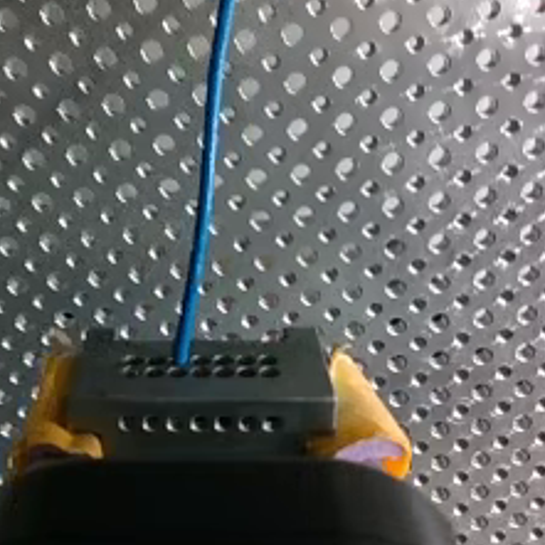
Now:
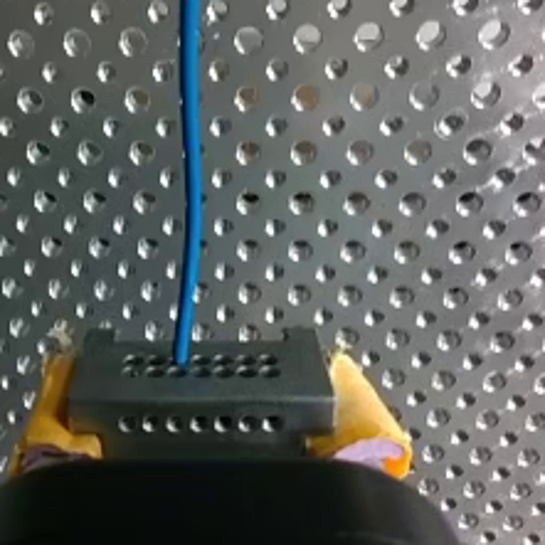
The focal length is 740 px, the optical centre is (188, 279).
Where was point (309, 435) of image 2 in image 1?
moved
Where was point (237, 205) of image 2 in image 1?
hidden
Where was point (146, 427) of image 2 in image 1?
moved
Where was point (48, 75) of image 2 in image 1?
hidden
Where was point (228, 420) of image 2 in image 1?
moved
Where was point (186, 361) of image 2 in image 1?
on the gripper
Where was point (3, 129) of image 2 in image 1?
hidden
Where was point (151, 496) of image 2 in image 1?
on the gripper
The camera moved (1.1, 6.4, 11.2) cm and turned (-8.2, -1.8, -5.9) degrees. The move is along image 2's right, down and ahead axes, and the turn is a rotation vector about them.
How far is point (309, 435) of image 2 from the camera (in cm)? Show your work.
Same point in image 1: it moved, so can't triangulate
Depth ~ 11.6 cm
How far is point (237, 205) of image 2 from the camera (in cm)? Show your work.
Same point in image 1: hidden, so can't triangulate
Depth ~ 28.5 cm
